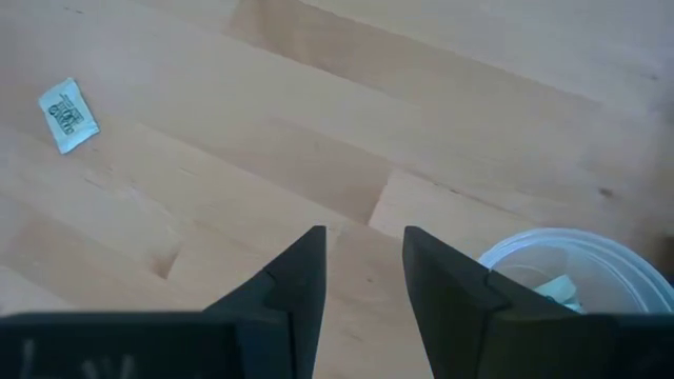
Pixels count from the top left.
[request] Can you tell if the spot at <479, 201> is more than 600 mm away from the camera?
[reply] Nope
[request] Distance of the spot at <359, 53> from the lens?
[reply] About 262 mm
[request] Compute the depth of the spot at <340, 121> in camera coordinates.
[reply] About 253 mm
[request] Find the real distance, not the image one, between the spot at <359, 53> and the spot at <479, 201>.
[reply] About 141 mm
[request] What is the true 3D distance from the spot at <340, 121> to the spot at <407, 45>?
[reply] About 78 mm
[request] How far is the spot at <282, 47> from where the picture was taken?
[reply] About 270 mm
